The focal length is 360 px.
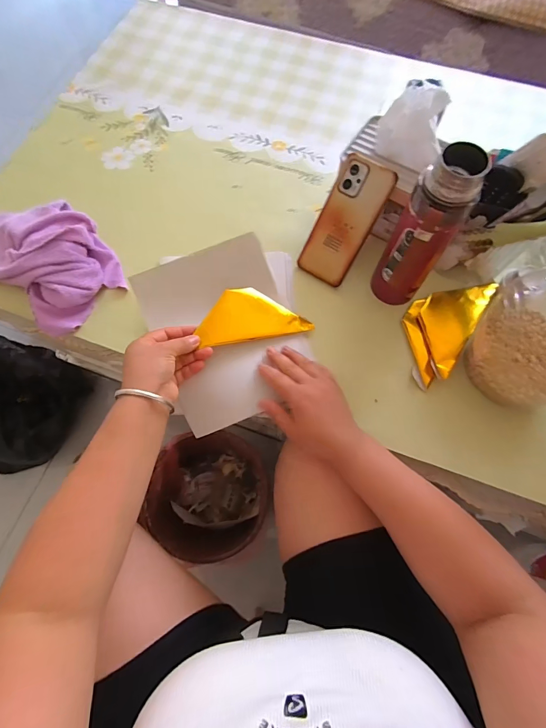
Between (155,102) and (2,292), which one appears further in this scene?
(155,102)

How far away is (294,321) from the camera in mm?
496

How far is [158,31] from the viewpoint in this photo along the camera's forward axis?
755 millimetres

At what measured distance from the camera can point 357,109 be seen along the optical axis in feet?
2.138

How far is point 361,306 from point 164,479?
1.614ft

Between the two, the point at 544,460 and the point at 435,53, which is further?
the point at 435,53

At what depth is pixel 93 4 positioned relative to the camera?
1.867 metres

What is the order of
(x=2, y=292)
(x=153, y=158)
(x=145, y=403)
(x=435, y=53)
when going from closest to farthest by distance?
1. (x=145, y=403)
2. (x=2, y=292)
3. (x=153, y=158)
4. (x=435, y=53)

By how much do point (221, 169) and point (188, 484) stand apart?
58.5cm

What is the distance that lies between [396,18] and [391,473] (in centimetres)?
122.3

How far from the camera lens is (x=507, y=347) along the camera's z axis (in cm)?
44.2

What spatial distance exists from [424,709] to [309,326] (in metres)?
0.395

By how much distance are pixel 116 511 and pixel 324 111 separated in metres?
0.731

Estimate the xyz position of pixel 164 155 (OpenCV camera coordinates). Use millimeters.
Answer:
(-190, -367, 627)

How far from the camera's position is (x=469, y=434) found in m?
0.477

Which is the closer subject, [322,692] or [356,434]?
[322,692]

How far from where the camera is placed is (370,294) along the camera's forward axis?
0.531 metres

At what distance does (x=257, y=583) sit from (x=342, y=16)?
4.981 feet

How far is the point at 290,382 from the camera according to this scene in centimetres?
42.5

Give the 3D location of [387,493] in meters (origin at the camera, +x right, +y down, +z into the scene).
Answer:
(0.122, 0.138, 0.380)

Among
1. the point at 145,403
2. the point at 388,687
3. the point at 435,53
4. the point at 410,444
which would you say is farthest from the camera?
the point at 435,53

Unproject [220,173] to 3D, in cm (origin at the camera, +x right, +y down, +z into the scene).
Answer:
(-9.0, -32.5, 60.9)

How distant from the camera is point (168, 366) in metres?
0.407
